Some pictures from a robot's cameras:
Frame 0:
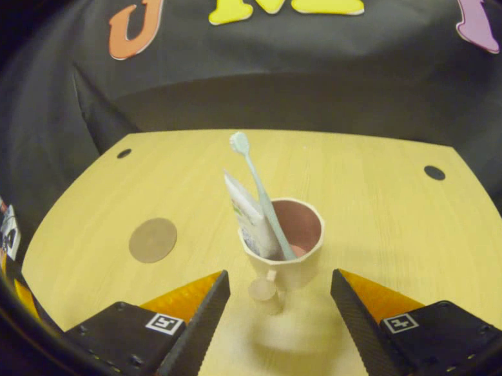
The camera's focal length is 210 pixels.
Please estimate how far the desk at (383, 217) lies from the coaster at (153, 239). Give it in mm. 381 millimetres
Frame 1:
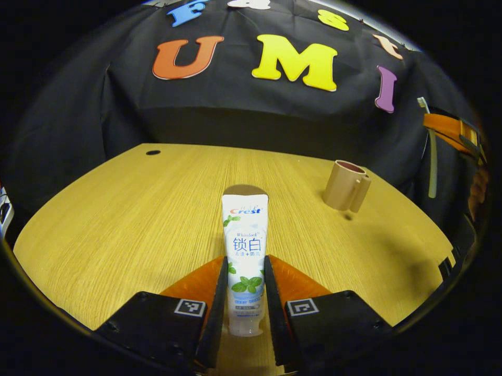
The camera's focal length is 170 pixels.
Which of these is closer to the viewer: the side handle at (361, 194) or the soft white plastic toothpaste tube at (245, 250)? the soft white plastic toothpaste tube
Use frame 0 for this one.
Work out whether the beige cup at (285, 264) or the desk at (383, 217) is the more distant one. the desk
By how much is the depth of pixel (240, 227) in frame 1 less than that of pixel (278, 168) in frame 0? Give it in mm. 285 millimetres
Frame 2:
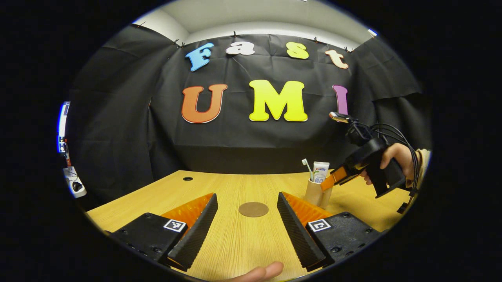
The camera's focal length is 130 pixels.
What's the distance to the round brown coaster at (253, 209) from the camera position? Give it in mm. 327 millimetres
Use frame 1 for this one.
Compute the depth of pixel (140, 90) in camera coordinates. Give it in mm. 446 millimetres
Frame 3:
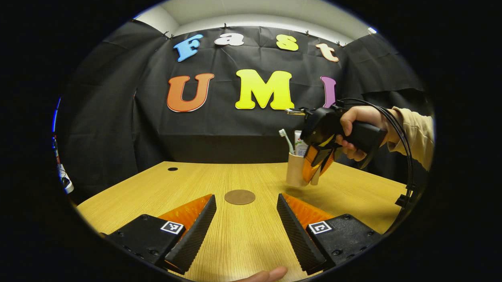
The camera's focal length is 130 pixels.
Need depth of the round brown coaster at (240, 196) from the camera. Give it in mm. 327 millimetres
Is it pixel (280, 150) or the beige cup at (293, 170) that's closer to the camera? the beige cup at (293, 170)
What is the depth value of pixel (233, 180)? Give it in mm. 454 millimetres
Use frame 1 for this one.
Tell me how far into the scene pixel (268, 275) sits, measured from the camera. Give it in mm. 111 millimetres
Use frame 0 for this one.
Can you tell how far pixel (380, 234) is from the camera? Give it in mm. 258 millimetres
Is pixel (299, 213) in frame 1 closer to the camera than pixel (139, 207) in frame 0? yes
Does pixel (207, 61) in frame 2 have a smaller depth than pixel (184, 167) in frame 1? no
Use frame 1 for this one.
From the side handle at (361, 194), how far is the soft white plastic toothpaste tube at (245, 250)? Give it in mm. 246 millimetres
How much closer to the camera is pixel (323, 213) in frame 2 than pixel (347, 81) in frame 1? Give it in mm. 402 millimetres
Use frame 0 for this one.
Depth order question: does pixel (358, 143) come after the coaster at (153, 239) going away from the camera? yes
